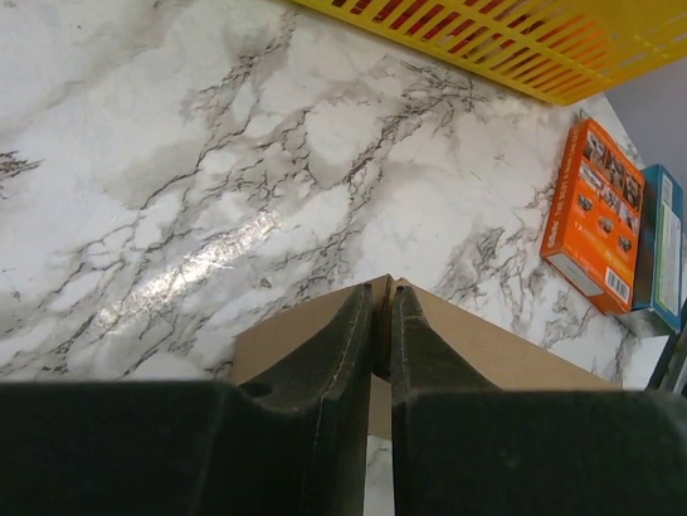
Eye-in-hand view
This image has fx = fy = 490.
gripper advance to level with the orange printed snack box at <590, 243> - 19 cm
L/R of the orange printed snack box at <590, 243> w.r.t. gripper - right
